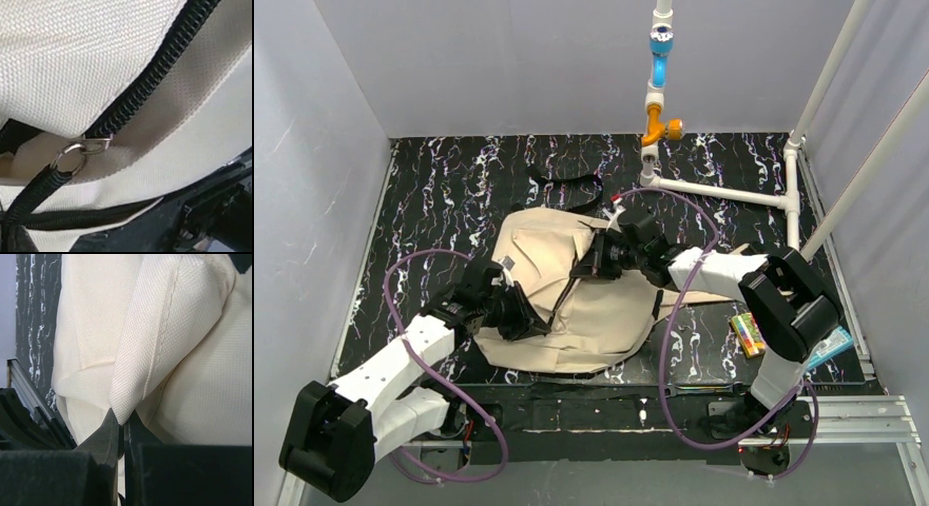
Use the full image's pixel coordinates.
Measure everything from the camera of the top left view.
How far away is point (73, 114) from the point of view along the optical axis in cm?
13.5

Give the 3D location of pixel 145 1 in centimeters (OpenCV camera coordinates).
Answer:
(0.4, -3.0, 12.6)

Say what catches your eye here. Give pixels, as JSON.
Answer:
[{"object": "small metal ring", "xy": [71, 157]}, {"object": "black zip", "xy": [183, 40]}, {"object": "thin black pull cord", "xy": [37, 194]}]

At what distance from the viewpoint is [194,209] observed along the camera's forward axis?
0.485m

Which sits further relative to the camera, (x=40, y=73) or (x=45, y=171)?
(x=45, y=171)

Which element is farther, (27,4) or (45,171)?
(45,171)

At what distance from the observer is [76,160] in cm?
15.3

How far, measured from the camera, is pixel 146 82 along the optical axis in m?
0.142

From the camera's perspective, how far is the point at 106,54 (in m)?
0.127

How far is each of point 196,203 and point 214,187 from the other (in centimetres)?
4.6

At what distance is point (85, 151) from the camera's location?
5.96 inches

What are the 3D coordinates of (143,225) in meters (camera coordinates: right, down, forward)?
(0.014, 0.084, 0.418)

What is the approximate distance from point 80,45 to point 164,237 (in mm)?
376

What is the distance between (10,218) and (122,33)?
0.068 m

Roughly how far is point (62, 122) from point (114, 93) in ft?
0.055

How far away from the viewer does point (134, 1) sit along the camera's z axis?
12.4 centimetres

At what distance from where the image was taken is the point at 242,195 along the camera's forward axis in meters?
0.549
